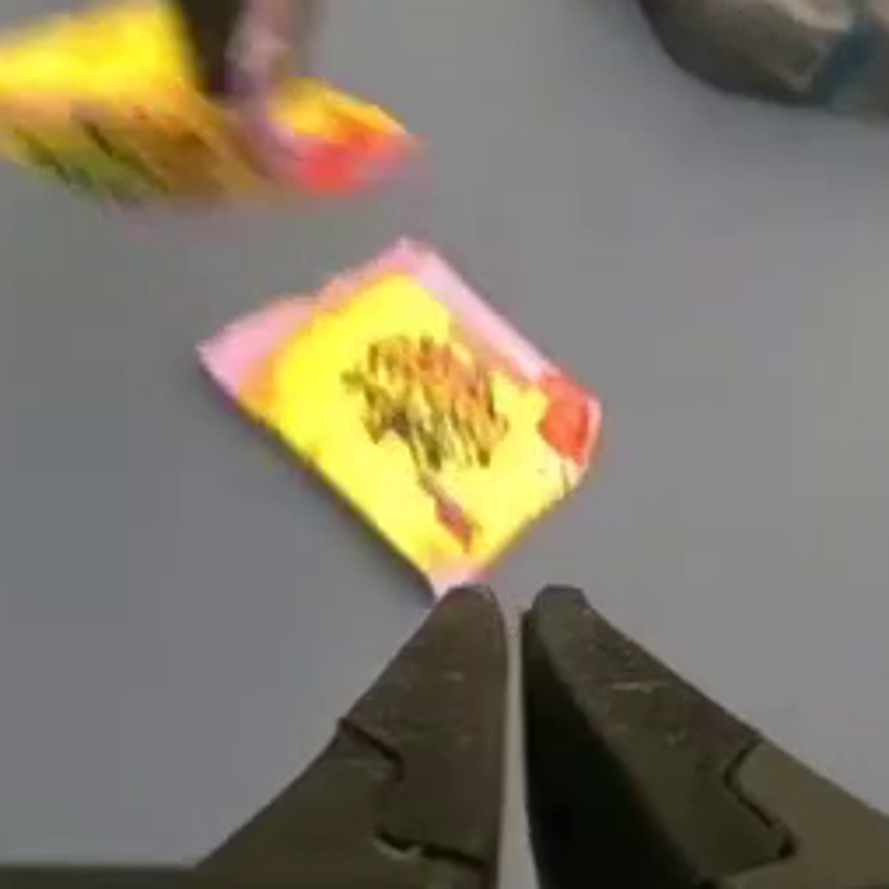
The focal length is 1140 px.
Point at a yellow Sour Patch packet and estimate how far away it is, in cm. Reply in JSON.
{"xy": [393, 379], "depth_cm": 26.7}
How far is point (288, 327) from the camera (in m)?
0.27
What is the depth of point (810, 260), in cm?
37.0
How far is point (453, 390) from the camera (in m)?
0.27
